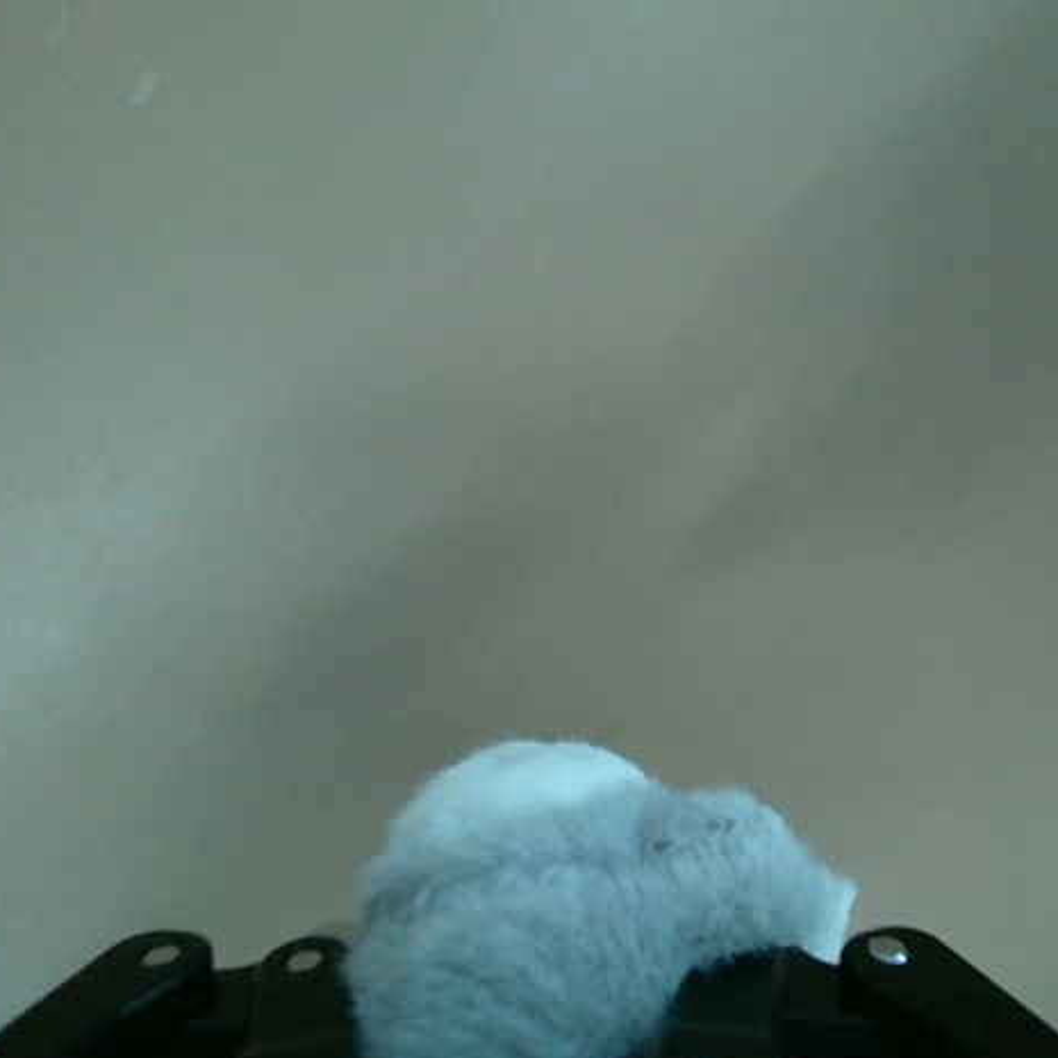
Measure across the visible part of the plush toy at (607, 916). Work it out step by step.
Actual size ~ 7.1 cm
Edge pixels: (365, 916), (847, 916)
Size in pixels = 847 - 365 = 482 px
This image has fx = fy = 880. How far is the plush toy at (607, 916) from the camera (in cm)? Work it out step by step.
Depth = focal length * actual size / size in pixels = 880 * 7.1 / 482 = 13.0 cm
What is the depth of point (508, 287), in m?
0.27
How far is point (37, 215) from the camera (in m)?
0.26
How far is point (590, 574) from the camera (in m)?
0.31
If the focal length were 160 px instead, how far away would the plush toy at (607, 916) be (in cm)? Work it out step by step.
Depth = focal length * actual size / size in pixels = 160 * 7.1 / 482 = 2.4 cm
